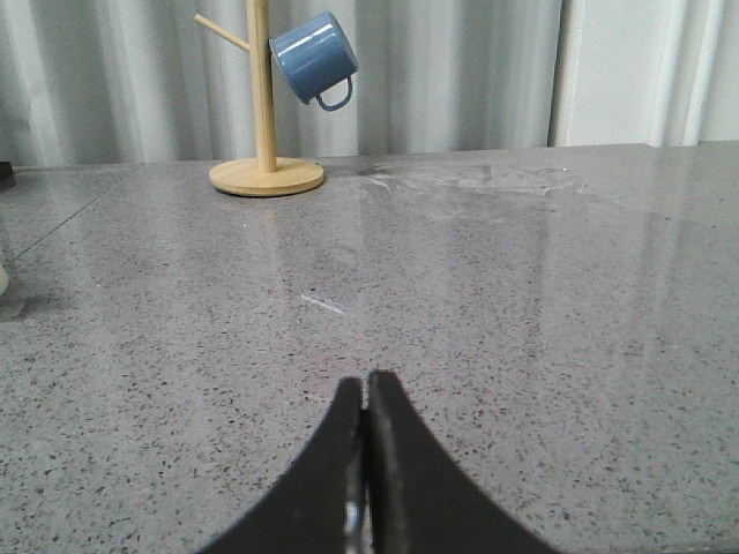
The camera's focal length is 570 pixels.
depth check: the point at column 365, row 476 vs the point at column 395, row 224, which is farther Probably the point at column 395, row 224.
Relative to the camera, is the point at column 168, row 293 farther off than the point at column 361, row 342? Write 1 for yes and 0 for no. 1
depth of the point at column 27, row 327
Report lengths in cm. 34.8 centimetres or so.
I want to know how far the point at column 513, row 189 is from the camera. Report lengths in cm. Around 59.7 centimetres.
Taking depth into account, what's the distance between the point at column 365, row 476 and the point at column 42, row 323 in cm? About 32.9 centimetres apart.
